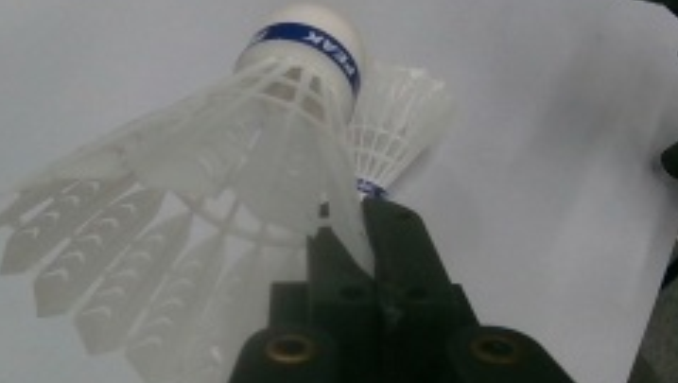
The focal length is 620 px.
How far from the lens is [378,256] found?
3.80 inches

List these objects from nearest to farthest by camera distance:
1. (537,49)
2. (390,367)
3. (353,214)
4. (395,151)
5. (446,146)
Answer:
1. (390,367)
2. (353,214)
3. (395,151)
4. (446,146)
5. (537,49)

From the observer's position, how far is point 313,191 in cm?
10.6

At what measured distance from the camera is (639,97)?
0.446 meters

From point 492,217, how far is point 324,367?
297 millimetres

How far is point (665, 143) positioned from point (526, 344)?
0.418 metres

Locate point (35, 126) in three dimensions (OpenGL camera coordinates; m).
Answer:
(-0.137, 0.029, -0.268)

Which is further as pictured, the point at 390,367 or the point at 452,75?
the point at 452,75

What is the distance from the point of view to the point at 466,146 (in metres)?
0.366

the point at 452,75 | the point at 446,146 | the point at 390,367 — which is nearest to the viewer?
the point at 390,367

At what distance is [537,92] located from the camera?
0.408 metres

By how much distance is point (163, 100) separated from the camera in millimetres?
300

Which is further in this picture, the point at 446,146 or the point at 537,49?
the point at 537,49

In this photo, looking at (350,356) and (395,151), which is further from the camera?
(395,151)

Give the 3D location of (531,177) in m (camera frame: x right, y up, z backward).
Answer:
(0.115, 0.008, -0.377)

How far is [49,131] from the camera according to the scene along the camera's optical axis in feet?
0.886

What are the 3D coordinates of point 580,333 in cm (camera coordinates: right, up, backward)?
(13.2, -7.8, -34.5)

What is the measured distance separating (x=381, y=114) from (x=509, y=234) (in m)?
0.111

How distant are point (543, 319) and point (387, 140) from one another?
0.442 feet

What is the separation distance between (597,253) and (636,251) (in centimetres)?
3.3

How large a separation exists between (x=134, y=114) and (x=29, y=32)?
0.063 meters

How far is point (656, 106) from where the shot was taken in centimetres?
45.0

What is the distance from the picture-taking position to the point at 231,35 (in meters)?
0.332
